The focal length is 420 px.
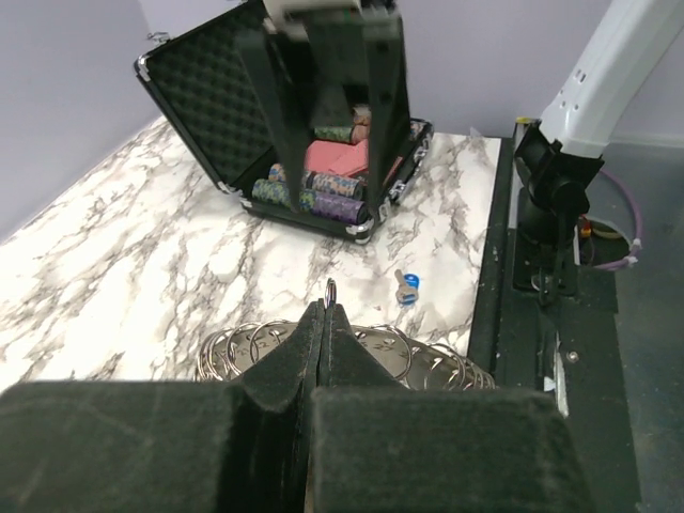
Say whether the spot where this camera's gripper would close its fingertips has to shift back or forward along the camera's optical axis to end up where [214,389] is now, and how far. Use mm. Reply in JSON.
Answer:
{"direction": "back", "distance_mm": 114}

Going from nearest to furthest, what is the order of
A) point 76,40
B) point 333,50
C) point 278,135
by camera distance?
point 333,50, point 278,135, point 76,40

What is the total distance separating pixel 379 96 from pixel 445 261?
311mm

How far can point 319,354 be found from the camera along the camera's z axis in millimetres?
98

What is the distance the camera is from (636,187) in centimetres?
60.8

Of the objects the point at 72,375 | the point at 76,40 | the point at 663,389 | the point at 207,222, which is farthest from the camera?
the point at 76,40

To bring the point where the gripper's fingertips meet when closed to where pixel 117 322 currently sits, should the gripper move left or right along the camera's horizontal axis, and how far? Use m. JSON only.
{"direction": "left", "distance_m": 0.276}

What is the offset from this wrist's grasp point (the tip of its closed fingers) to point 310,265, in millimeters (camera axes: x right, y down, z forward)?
(-39, -13, 406)

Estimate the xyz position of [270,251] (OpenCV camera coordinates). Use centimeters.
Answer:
(-10.2, -1.4, 58.0)

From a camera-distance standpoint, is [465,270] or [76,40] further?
[76,40]

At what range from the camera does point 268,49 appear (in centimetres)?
26.3

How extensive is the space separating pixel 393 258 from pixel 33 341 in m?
0.459

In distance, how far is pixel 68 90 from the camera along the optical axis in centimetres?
71.8

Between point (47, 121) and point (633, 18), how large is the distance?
2.678ft

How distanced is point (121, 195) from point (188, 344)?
0.365 meters

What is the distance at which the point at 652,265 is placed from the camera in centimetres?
50.5

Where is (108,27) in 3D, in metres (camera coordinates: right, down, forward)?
(-0.438, -0.434, 0.766)

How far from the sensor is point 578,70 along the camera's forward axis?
397 mm

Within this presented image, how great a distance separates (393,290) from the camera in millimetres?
517

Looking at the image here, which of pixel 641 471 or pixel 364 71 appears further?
pixel 641 471

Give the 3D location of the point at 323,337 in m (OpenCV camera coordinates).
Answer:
(-0.006, 0.020, 0.110)

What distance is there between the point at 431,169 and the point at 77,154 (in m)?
0.634

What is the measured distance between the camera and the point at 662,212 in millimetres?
568

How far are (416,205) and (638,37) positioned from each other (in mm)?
327

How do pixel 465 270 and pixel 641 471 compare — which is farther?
pixel 465 270

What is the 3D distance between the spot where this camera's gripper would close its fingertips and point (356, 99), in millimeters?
218

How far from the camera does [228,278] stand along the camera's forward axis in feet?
1.811
